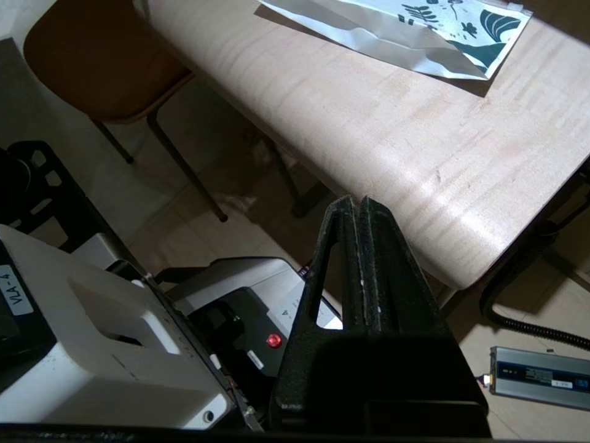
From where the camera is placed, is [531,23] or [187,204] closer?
[531,23]

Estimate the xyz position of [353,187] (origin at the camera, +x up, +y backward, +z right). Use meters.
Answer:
(0.027, -0.319, 0.048)

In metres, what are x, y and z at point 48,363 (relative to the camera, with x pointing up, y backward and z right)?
(-0.080, -0.231, -0.138)

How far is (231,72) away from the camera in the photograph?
383 millimetres

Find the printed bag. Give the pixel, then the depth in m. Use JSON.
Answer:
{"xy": [413, 30], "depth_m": 0.342}

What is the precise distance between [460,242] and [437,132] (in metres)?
0.09

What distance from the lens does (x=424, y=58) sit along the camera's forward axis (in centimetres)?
32.9

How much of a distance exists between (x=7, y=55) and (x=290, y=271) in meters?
1.75

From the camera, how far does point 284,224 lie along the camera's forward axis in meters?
1.17

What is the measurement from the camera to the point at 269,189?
1.23 meters

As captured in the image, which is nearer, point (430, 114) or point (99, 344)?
point (99, 344)

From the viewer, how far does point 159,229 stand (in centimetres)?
126.5

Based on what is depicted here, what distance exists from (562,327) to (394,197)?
2.871 ft

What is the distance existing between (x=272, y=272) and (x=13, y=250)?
1.940 feet

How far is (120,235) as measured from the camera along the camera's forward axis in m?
1.29

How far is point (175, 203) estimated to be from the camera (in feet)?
4.22

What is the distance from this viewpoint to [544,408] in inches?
33.74
